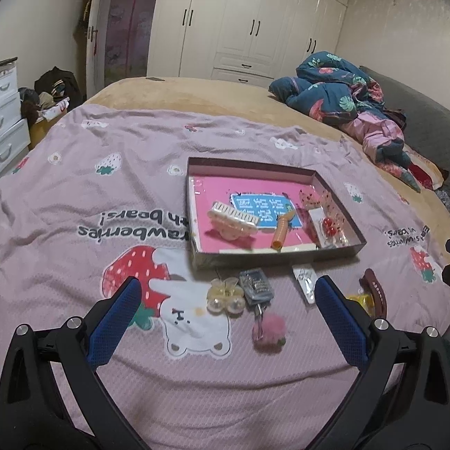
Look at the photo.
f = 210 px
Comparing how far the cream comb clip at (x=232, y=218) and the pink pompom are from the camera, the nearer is the pink pompom.
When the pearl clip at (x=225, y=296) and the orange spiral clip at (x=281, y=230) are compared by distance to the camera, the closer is the pearl clip.
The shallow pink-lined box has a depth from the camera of 32.5 centimeters.
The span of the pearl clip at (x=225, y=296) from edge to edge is 4.3 centimeters.
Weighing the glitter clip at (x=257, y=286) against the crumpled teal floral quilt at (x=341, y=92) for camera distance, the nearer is the glitter clip.
